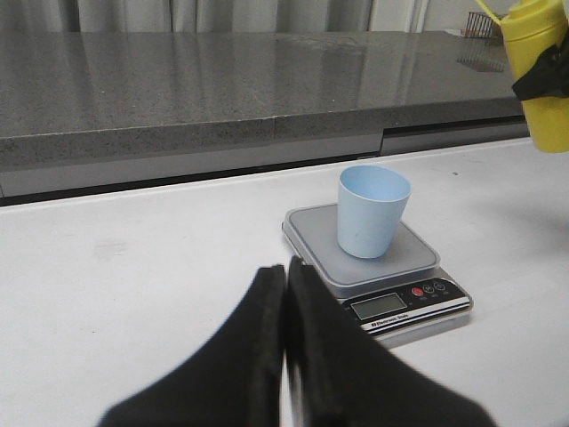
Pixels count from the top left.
Question: Please work out how wide the cup at pixel 372,224 is.
Answer: Something like 6.7 cm.

Question: how long is the cup at pixel 372,224 actually, not in the image
Answer: Around 10.1 cm, longest side.

Question: What is the direct line distance between the scale at pixel 404,300 and the cup at pixel 372,224?
Answer: I get 8.4 cm.

Question: What's the depth of the cup at pixel 372,224 in this frame?
Answer: Close to 44.5 cm.

